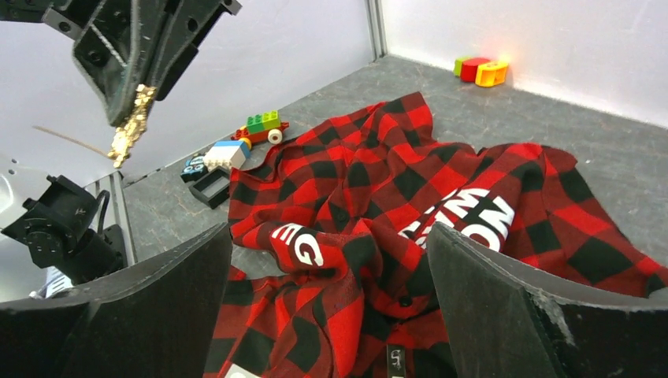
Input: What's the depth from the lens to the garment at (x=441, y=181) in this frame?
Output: Close to 44.2 cm.
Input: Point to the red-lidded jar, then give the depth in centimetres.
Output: I can't see the red-lidded jar here.
